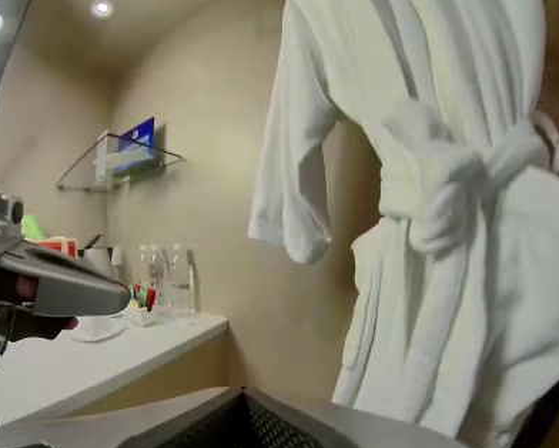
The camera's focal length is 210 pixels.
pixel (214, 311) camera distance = 22.6 inches
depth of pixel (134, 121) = 30.7 inches
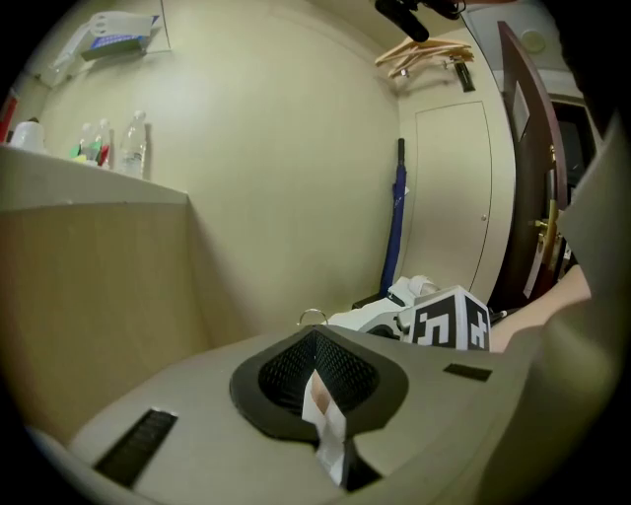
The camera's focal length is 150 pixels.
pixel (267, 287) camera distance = 19.2 inches
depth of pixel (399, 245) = 26.9 inches
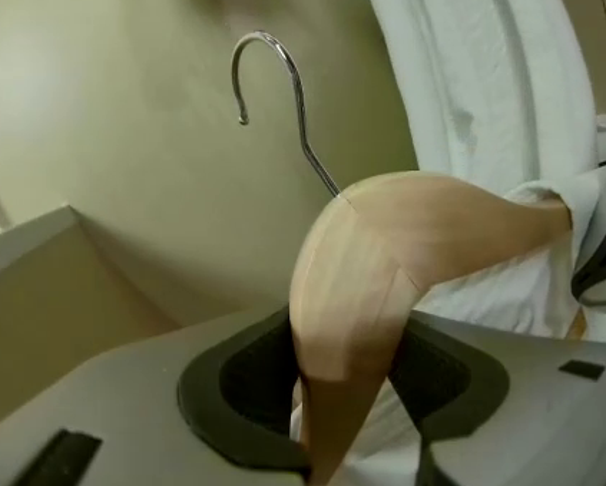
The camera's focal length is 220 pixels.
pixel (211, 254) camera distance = 12.9 inches
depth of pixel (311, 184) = 13.9 inches
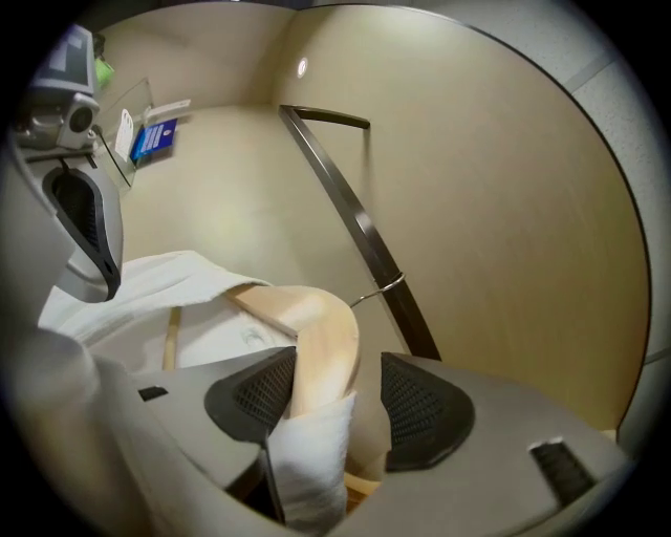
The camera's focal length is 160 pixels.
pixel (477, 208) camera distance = 7.5 inches
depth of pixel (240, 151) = 17.3 inches
